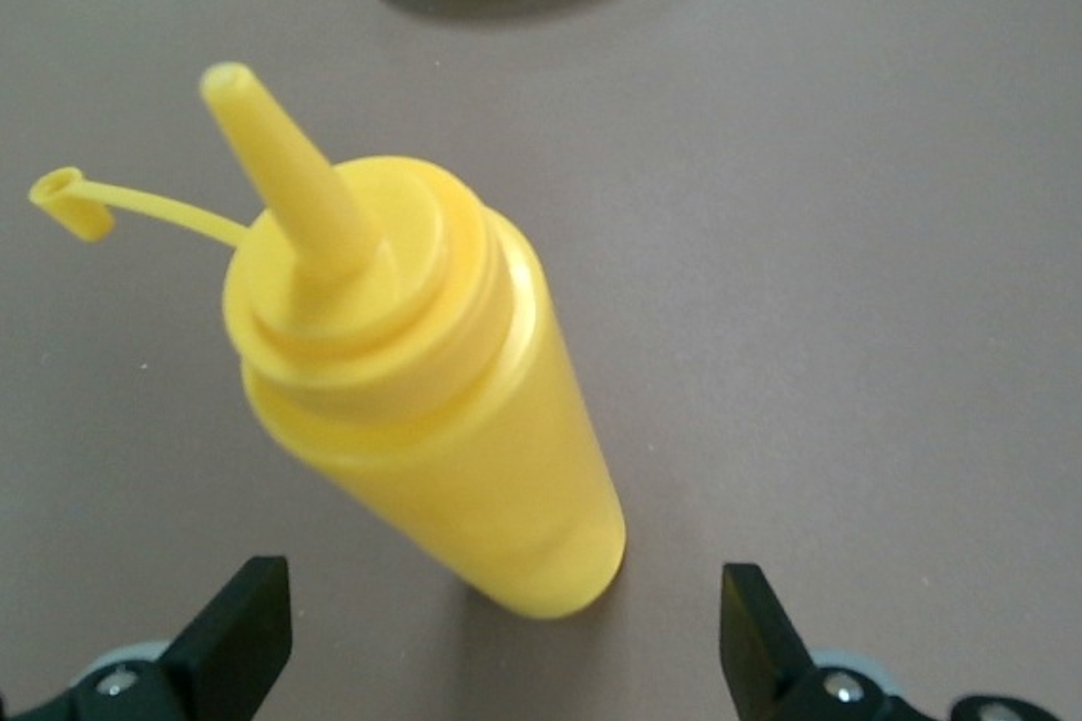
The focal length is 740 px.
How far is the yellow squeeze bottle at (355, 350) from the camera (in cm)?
10.3
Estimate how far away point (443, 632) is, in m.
0.215
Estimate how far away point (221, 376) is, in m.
0.278
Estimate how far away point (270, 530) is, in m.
0.242
